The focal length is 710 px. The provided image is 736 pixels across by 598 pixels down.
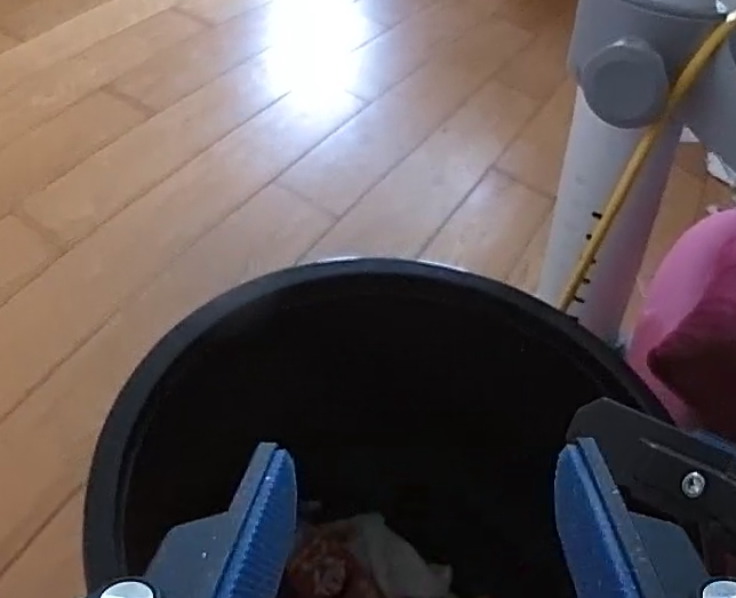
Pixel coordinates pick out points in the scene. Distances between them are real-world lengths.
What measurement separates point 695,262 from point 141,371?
41.1 centimetres

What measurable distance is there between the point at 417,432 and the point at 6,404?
522mm

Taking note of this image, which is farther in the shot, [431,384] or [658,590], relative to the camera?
[431,384]

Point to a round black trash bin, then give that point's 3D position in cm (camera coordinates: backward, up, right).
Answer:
(138, 404), at (-27.5, -4.2, -9.3)

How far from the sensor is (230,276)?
91.0 cm

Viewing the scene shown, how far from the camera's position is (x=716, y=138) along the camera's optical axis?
0.346 meters

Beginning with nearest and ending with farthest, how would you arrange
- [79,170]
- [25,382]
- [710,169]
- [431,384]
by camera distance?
[431,384]
[25,382]
[79,170]
[710,169]

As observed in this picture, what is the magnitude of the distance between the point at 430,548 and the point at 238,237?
56.7 cm

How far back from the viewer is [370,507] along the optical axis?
1.668 feet

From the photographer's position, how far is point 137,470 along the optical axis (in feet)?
0.887

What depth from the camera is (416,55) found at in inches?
54.77

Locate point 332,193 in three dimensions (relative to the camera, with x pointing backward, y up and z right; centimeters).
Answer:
(-105.7, 15.8, -5.5)

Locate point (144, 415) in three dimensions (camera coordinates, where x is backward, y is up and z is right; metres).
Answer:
(-0.278, -0.047, -0.092)

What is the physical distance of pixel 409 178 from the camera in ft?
3.657

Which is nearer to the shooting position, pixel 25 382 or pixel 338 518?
pixel 338 518

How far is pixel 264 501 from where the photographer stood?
108mm

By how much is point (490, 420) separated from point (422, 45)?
3.904 ft

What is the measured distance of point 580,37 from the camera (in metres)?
0.396
